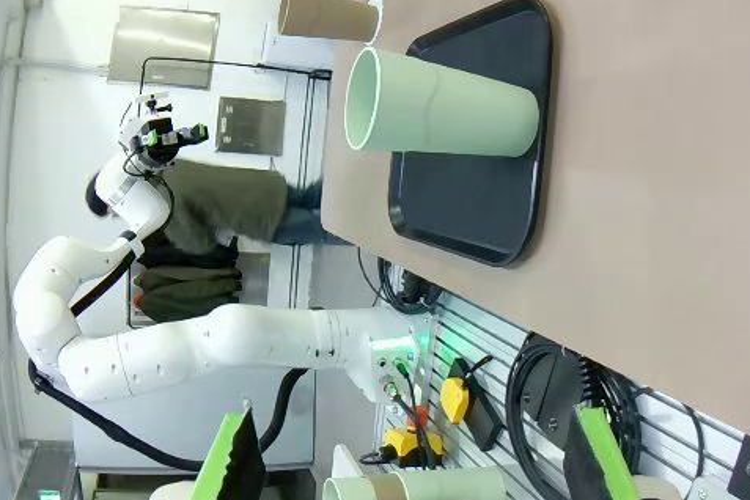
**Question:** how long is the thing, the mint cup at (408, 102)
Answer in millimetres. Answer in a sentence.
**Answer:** From one end to the other, the mint cup at (408, 102) is roughly 171mm.

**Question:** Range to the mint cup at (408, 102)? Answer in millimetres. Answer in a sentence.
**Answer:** Along the camera's viewing axis, the mint cup at (408, 102) is 434mm out.

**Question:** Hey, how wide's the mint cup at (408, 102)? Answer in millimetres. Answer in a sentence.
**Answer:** The span of the mint cup at (408, 102) from edge to edge is 72mm.

